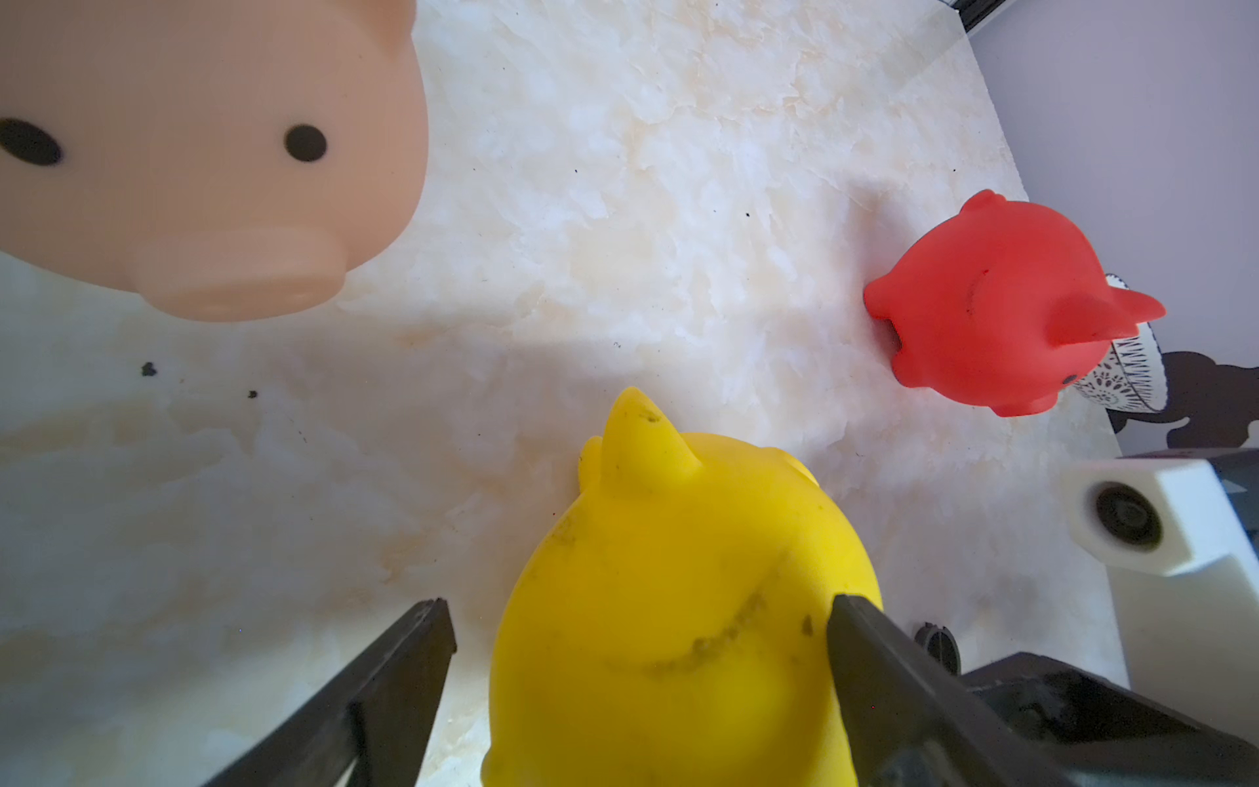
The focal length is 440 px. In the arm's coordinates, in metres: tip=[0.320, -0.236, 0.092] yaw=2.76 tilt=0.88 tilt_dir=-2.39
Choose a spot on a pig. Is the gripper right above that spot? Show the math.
Pig: at (216, 135)
Spot straight below the gripper: (633, 626)
Gap right in the image ≈ -0.087 m
Gap up in the image ≈ 0.083 m
Image right, in the arm's axes = (cos(yaw), sin(yaw)) = (cos(2.76), sin(2.76)) = (-0.928, 0.372)
Image up, in the arm's axes = (-sin(yaw), cos(yaw)) = (-0.372, -0.928)
Move = gap right × image right + gap up × image up = -0.087 × (-0.928, 0.372) + 0.083 × (-0.372, -0.928) = (0.050, -0.109) m
Goal = tip + move = (0.320, -0.236) + (0.050, -0.109) = (0.370, -0.345) m
Length of the move = √(0.050² + (-0.109)²) = 0.120 m
Lined up (within 0.02 m)? 0.120 ≥ 0.02, so no
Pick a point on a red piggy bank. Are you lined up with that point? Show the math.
Red piggy bank: at (999, 302)
Spot straight below the gripper: (633, 626)
Gap right in the image ≈ 0.224 m
Gap up in the image ≈ 0.127 m
Image right, in the arm's axes = (cos(yaw), sin(yaw)) = (cos(2.76), sin(2.76)) = (-0.928, 0.372)
Image up, in the arm's axes = (-sin(yaw), cos(yaw)) = (-0.372, -0.928)
Move = gap right × image right + gap up × image up = 0.224 × (-0.928, 0.372) + 0.127 × (-0.372, -0.928) = (-0.255, -0.035) m
Goal = tip + move = (0.320, -0.236) + (-0.255, -0.035) = (0.065, -0.271) m
Length of the move = √((-0.255)² + (-0.035)²) = 0.257 m
Lined up (within 0.02 m)? 0.257 ≥ 0.02, so no
